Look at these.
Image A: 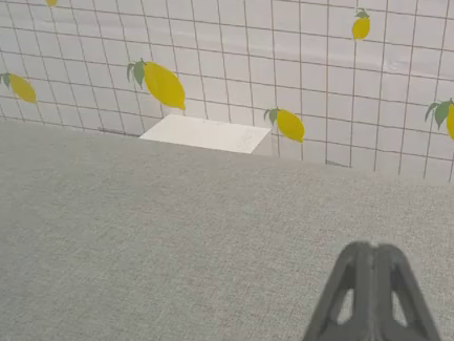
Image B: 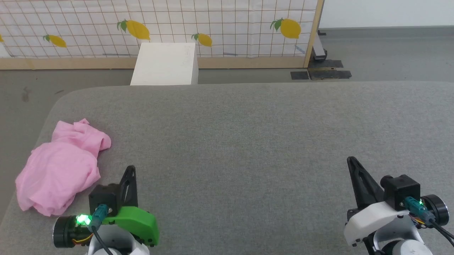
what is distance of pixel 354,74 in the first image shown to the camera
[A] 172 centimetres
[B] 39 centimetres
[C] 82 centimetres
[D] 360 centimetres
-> C
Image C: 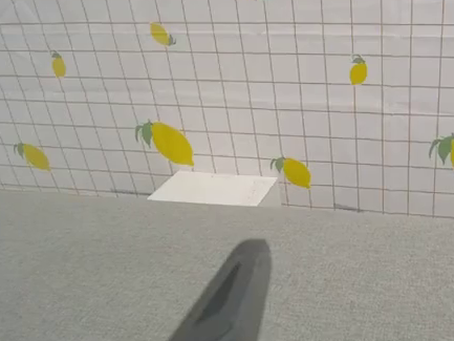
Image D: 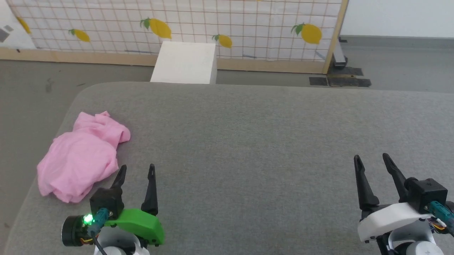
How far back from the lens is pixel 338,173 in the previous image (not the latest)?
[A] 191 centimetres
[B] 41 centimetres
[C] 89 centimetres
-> C
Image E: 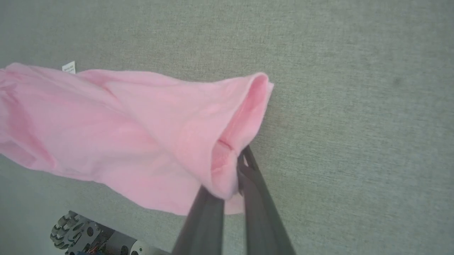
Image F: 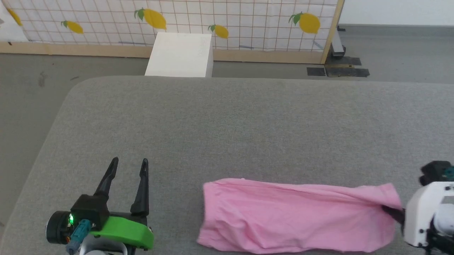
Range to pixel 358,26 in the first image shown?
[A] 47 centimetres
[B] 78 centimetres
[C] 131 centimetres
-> B
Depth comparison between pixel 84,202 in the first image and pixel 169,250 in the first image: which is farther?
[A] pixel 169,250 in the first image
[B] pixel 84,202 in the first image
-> B
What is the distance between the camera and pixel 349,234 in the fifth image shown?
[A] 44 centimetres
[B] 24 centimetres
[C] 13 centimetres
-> C
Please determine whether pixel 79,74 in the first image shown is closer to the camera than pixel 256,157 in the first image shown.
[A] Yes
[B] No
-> B
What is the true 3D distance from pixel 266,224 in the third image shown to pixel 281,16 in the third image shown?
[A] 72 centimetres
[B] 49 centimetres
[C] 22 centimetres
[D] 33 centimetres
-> B
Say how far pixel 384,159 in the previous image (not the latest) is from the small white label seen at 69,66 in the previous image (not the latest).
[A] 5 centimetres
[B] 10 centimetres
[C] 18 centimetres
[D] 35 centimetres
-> D
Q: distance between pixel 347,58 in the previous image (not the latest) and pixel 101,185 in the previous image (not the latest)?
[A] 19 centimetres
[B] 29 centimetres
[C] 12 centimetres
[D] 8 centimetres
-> B
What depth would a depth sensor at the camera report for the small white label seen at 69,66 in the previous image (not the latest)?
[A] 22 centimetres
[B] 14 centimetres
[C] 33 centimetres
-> A
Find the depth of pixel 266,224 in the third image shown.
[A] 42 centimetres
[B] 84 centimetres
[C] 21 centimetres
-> A
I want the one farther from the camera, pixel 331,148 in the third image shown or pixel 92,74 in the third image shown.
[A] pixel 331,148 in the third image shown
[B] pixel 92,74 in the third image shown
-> B
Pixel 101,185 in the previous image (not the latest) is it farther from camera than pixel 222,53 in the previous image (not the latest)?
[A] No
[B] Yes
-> B
